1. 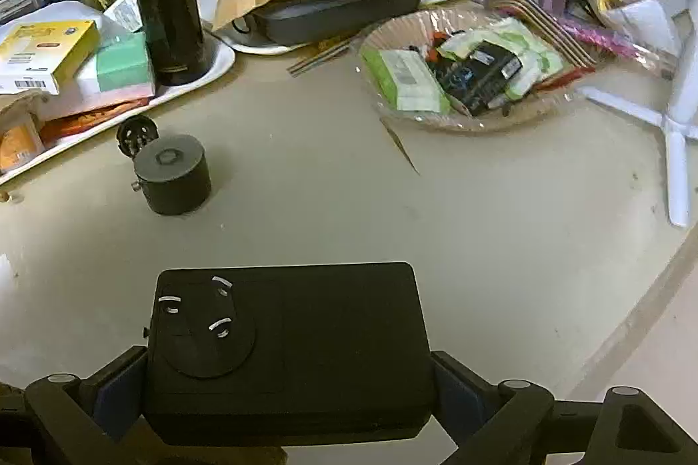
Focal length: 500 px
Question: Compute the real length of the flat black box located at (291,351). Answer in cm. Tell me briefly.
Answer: It's 7.5 cm long.

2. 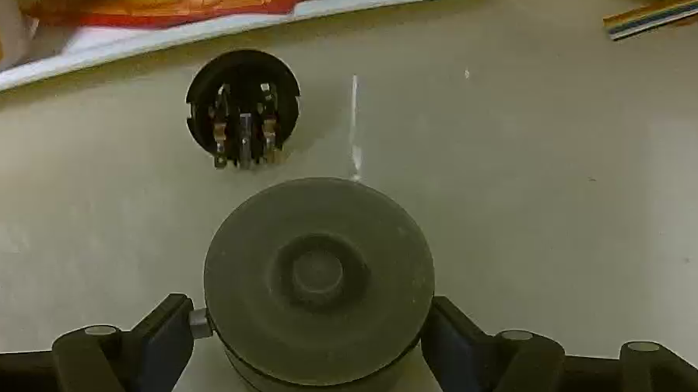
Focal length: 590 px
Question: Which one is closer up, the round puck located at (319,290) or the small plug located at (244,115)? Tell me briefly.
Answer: The round puck is closer to the camera.

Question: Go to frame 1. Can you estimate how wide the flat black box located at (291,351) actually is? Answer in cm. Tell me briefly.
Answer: My estimate is 4.7 cm.

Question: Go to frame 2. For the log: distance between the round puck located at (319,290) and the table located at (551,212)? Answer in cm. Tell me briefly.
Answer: Close to 10.3 cm.

